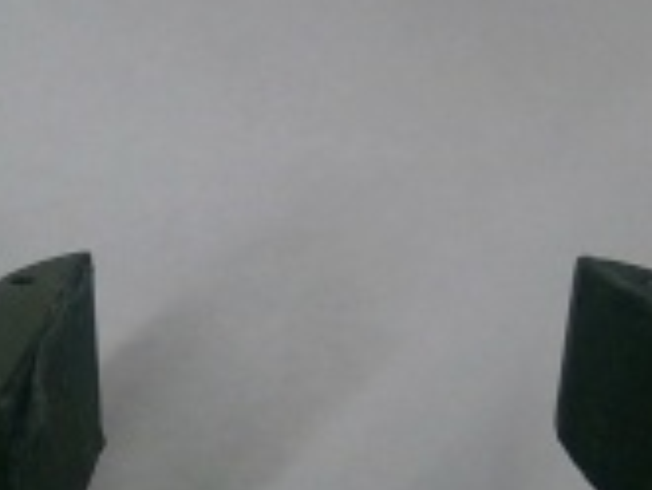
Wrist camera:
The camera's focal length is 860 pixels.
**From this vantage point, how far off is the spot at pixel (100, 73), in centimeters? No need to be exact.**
14 centimeters from the camera.

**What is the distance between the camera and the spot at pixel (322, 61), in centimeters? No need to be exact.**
16 centimeters.

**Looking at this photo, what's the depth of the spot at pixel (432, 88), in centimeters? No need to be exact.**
Close to 16 centimeters.

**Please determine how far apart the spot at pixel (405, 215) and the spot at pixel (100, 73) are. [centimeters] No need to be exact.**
Roughly 6 centimeters in a straight line.

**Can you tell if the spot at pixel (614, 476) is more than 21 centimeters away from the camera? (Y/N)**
N

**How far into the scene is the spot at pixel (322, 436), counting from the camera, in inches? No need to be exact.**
Roughly 5 inches from the viewpoint.

